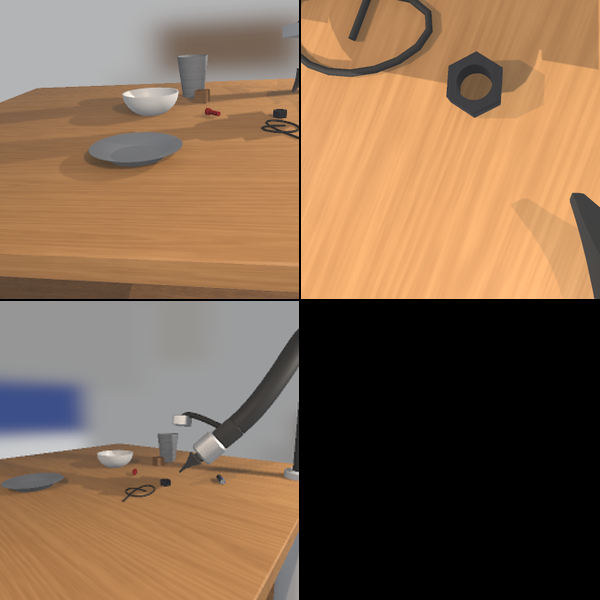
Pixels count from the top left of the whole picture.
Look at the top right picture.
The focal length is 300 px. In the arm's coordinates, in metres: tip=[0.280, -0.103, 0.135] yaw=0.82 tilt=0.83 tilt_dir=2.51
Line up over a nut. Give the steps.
Nut: pixel (470, 68)
Spot straight below the gripper: (453, 188)
Offset right in the image ≈ 0.011 m
Offset up in the image ≈ 0.059 m
Image right, in the arm's axes = (cos(yaw), sin(yaw)) = (cos(0.82), sin(0.82)) = (0.682, 0.731)
Image up, in the arm's axes = (-sin(yaw), cos(yaw)) = (-0.731, 0.682)
Move = offset right × image right + offset up × image up = 0.011 × (0.682, 0.731) + 0.059 × (-0.731, 0.682) = (-0.036, 0.048) m
Target = tip + move = (0.280, -0.103) + (-0.036, 0.048) = (0.244, -0.055) m
Length of the move = √((-0.036)² + 0.048²) = 0.060 m
Lined up before moving (within 0.02 m)? 0.060 ≥ 0.02, so no
